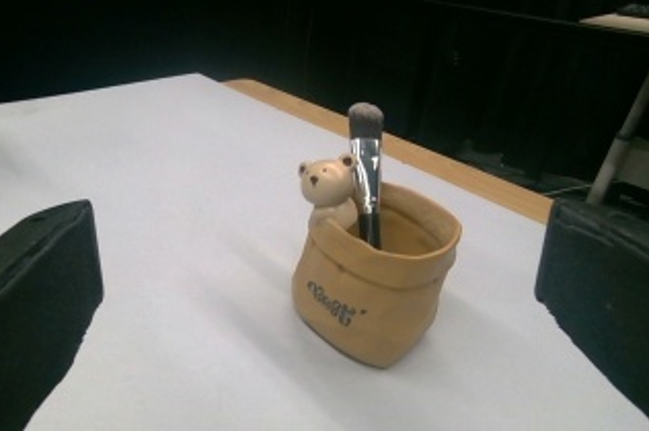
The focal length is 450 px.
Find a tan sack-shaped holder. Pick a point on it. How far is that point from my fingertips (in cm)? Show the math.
Where the fingertips would meet: pixel (311, 210), depth ≈ 11.2 cm
Tan sack-shaped holder: pixel (366, 290), depth ≈ 22.0 cm
Ahead = object depth - fingertip depth = 22.0 - 11.2 = 10.8 cm
Right of the fingertips ≈ 3.6 cm
Down from the fingertips ≈ 4.6 cm
Distance = √(ahead² + right² + down²) = √(10.8² + 3.6² + 4.6²) = 12.3 cm
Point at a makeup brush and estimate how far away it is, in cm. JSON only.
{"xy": [366, 115], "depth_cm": 26.4}
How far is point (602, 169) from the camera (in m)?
1.426
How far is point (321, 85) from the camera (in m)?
1.670
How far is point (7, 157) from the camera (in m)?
0.437
